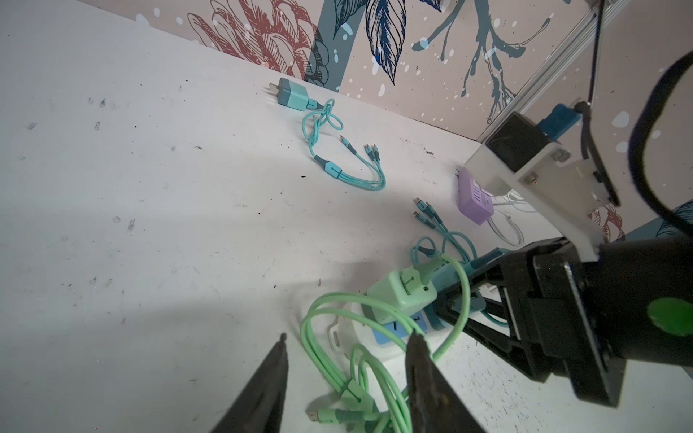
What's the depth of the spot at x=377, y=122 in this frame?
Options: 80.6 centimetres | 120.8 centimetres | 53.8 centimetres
53.8 centimetres
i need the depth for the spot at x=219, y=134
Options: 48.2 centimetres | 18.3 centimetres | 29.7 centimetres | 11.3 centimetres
29.7 centimetres
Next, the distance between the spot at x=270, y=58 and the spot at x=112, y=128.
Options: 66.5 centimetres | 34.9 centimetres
34.9 centimetres
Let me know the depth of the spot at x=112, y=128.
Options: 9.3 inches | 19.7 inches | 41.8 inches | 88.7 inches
9.3 inches
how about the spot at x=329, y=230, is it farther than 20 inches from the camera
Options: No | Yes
No
